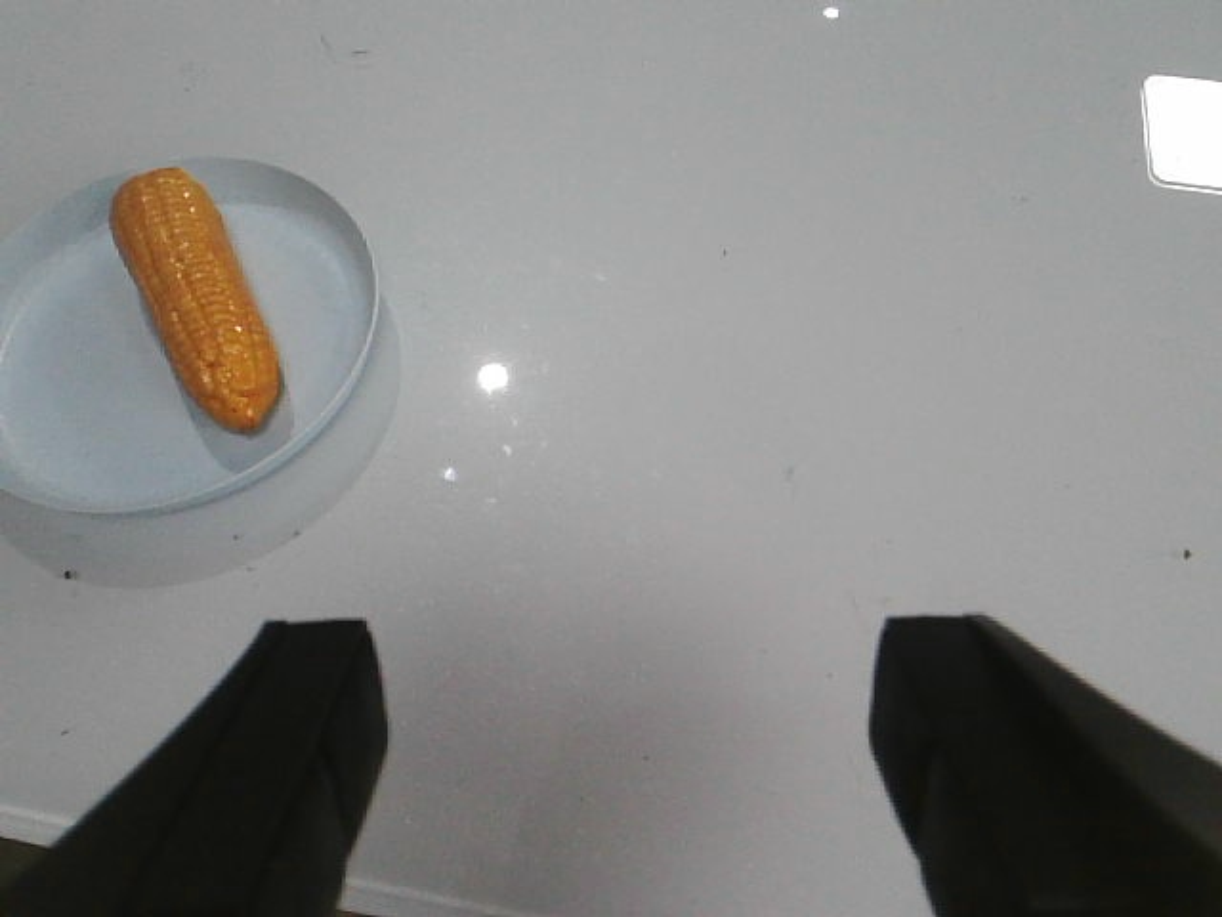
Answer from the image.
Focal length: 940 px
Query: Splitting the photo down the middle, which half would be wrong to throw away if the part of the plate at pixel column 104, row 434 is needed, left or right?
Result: left
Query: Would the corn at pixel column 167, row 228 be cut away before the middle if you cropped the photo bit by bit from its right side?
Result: no
